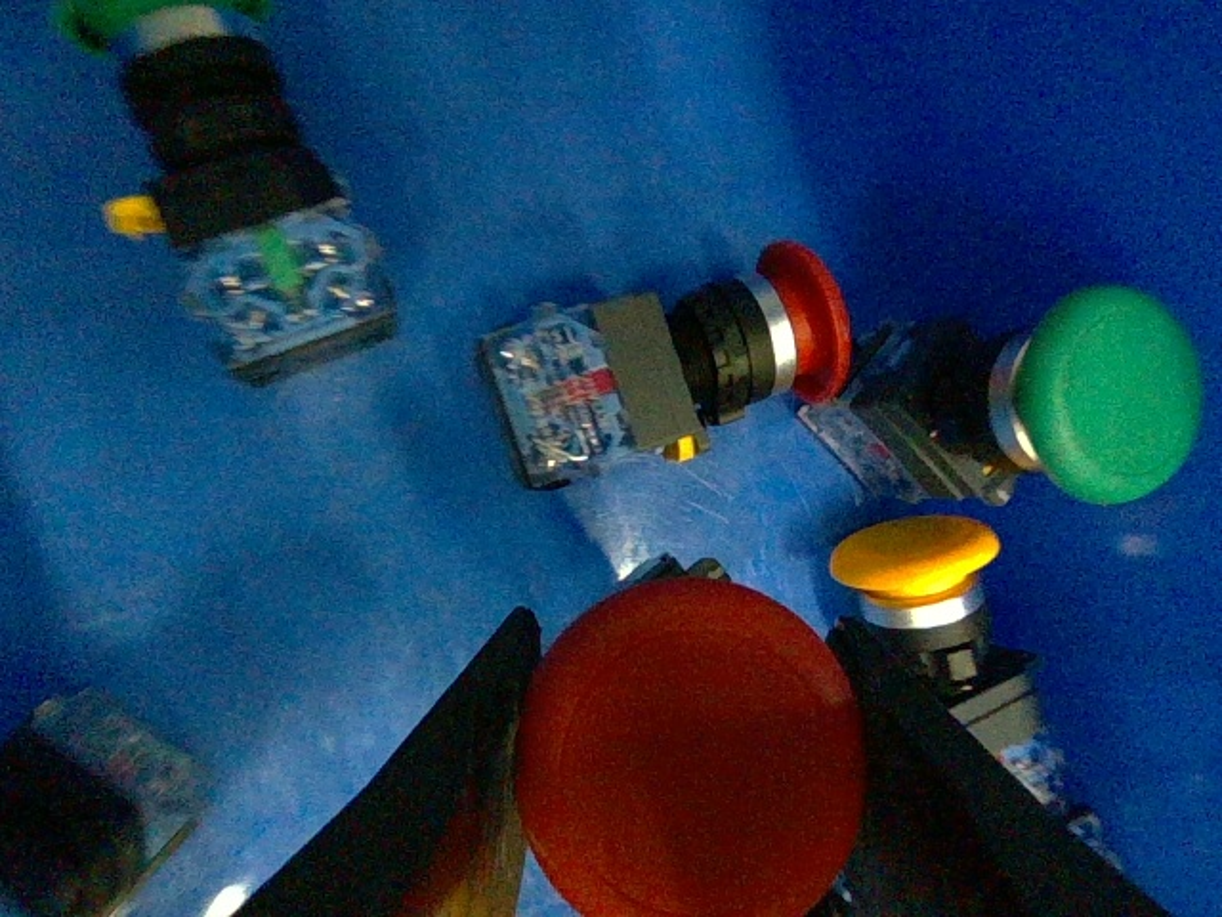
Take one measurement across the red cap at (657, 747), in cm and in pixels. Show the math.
True size: about 3.6 cm
Endpoints: (518, 747), (862, 747)
Apparent size = 862 - 518 = 344 px
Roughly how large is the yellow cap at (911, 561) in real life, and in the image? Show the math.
True size: about 3.6 cm
Endpoints: (837, 580), (998, 540)
Apparent size = sqrt((998 - 837)^2 + (580 - 540)^2) = 166 px
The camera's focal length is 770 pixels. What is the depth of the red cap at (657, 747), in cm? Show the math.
Distance from the camera = focal length * true size / apparent size = 770 * 3.6 / 344 = 8.1 cm
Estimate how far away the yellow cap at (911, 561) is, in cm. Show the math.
Distance from the camera = focal length * true size / apparent size = 770 * 3.6 / 166 = 16.7 cm
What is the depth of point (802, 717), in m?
0.080
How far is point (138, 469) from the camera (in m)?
0.153
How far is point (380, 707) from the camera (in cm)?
16.4
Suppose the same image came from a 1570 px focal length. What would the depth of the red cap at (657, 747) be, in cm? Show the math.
Distance from the camera = focal length * true size / apparent size = 1570 * 3.6 / 344 = 16.4 cm
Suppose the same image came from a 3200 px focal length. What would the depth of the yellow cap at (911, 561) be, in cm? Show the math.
Distance from the camera = focal length * true size / apparent size = 3200 * 3.6 / 166 = 69.4 cm
